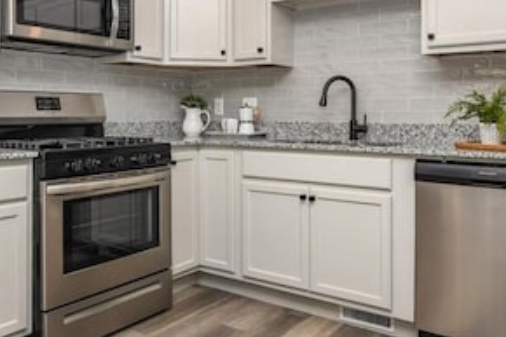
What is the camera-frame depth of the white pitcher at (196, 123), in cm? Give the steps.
Opposite edges: (195, 107), (195, 141)
Actual span across the view: about 22.9 cm
Span in the image = 141 - 107 = 34 px
Focal length: about 550 px
Distance from the camera = focal length * actual span / span in the image = 550 * 22.9 / 34 = 370.4 cm
